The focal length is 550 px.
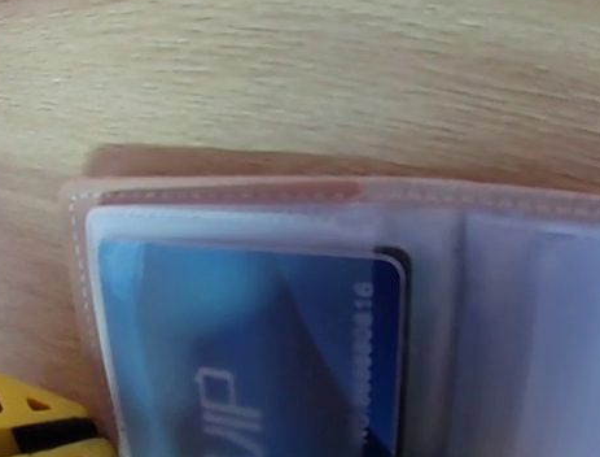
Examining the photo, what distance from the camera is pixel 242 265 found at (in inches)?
3.49

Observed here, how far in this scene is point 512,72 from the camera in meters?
0.08

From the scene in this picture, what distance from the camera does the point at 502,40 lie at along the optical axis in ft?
0.25

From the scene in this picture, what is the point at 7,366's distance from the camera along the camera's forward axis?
13.0 cm

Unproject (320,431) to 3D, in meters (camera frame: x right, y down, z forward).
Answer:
(0.004, 0.034, 0.088)

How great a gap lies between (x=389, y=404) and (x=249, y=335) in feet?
0.08

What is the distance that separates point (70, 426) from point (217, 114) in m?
0.08

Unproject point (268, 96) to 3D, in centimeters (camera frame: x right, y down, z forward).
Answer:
(-0.5, -2.2, 9.2)

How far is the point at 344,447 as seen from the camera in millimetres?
87

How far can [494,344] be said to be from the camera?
0.08 meters

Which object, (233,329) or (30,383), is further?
(30,383)

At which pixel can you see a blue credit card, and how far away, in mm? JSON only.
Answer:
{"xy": [302, 383], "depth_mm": 88}

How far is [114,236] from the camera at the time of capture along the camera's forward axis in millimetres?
98

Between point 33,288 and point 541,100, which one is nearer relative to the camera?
point 541,100

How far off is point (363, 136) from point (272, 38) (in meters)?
0.02

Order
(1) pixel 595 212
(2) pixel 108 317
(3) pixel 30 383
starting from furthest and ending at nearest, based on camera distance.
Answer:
(3) pixel 30 383 > (2) pixel 108 317 > (1) pixel 595 212

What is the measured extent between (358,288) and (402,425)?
2.5 cm

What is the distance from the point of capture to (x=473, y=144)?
0.08m
